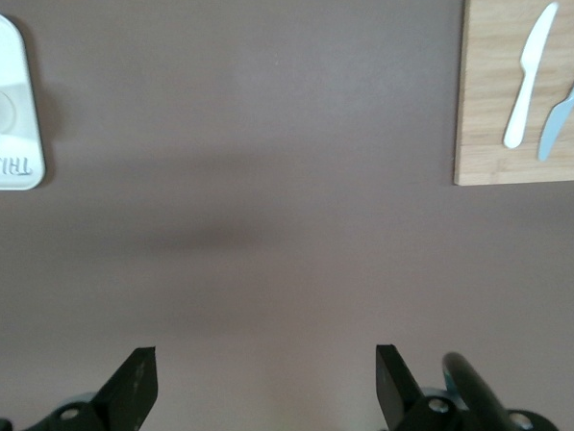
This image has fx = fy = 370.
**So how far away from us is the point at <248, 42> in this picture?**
~471 mm

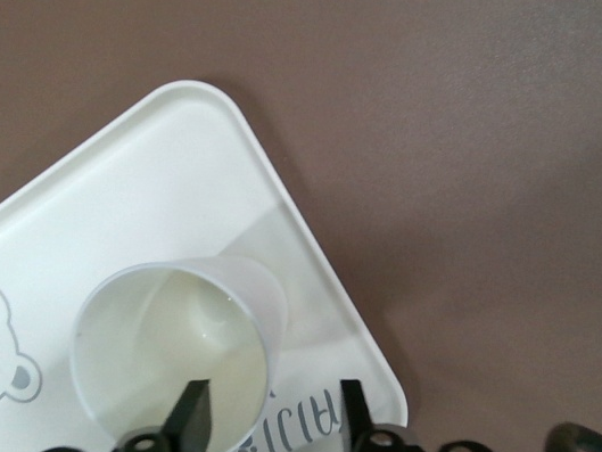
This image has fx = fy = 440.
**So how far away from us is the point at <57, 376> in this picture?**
~258 mm

